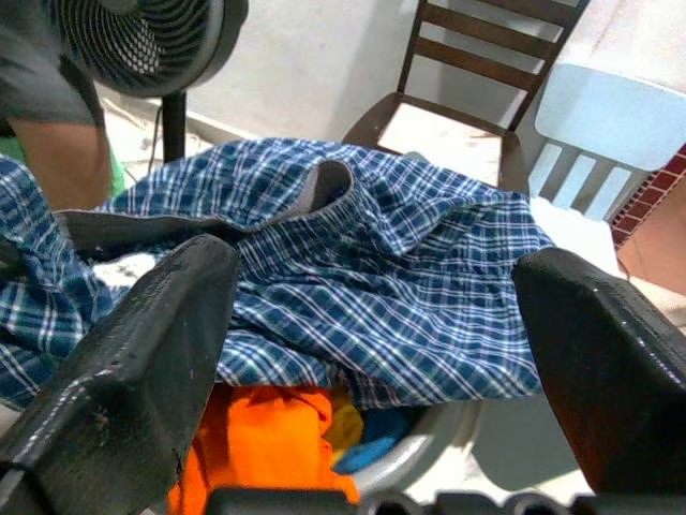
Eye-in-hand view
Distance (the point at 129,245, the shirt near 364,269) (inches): 7
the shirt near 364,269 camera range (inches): 15
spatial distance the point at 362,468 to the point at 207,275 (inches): 10
